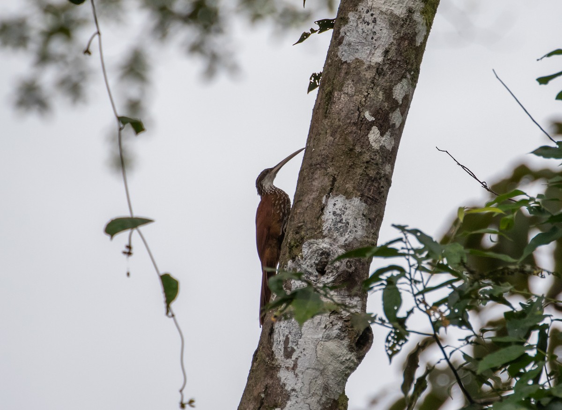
Does the long-billed woodcreeper or pixel (41,44) sit farther from the camera? pixel (41,44)
Tell me if pixel (28,85) is farther away than pixel (347,130). yes
Estimate depth: pixel (387,66). Report lengths in meters. 0.93
Can you measure pixel (28,85) to the long-billed woodcreeper at (270,225), in meters? 0.69
Let me check the distance from pixel (347,130) to pixel (387,66). Report lengths in meters. 0.08
